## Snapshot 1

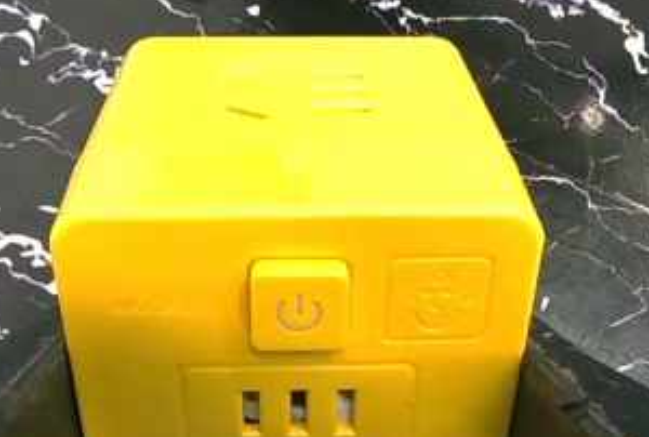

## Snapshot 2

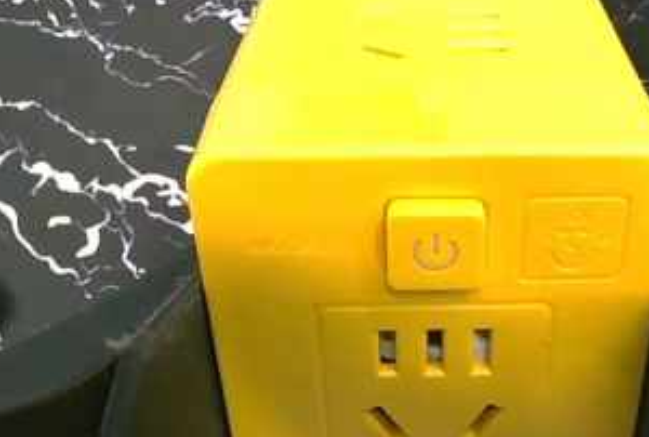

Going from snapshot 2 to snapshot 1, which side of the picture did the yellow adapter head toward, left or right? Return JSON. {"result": "left"}
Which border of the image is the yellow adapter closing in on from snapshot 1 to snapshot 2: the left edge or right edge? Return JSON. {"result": "right edge"}
